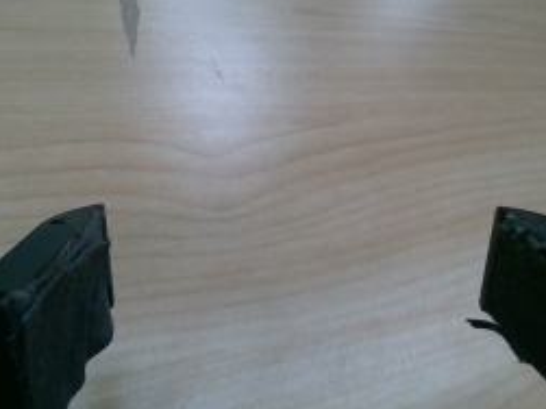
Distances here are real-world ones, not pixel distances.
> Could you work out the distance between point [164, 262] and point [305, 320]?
4.4 centimetres or so.
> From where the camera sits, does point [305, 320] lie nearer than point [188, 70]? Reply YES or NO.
YES.
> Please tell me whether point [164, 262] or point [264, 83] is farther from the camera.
Point [264, 83] is deeper.
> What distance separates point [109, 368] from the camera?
11.4 centimetres from the camera.
